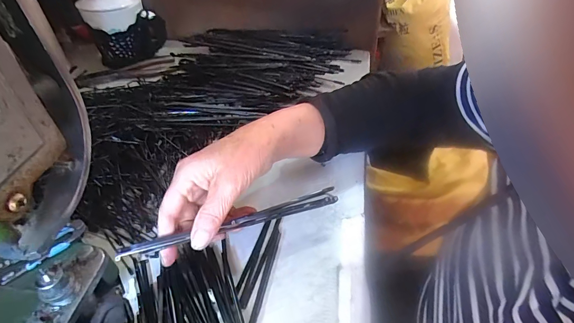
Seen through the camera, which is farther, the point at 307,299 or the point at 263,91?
the point at 263,91

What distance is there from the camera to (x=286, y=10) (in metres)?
0.567

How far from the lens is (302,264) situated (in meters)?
0.307

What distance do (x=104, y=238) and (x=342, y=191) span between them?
0.246 meters

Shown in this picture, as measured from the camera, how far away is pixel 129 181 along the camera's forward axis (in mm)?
370

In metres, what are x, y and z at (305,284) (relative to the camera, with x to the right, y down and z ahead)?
(0.016, 0.105, 0.294)

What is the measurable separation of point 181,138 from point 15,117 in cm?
24.8

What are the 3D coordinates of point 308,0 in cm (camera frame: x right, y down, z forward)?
(3.6, -26.4, 56.4)

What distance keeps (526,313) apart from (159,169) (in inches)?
13.53

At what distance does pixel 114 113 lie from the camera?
442 mm

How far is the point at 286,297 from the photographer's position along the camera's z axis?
287 mm

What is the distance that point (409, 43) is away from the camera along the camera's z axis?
1552mm

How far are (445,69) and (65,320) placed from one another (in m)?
0.415

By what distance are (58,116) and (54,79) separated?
2.4 cm

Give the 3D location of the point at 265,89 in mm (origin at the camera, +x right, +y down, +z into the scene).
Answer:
(-30, -100, 476)

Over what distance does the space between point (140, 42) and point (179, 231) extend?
1.285 feet

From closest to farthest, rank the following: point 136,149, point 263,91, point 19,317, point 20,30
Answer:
1. point 20,30
2. point 19,317
3. point 136,149
4. point 263,91

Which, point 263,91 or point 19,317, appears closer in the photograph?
point 19,317

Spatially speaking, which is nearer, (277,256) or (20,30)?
(20,30)

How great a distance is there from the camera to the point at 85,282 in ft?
0.868

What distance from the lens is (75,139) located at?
245 millimetres

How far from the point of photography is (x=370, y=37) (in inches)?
23.37

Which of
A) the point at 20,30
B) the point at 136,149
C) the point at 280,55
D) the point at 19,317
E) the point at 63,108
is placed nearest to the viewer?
the point at 20,30
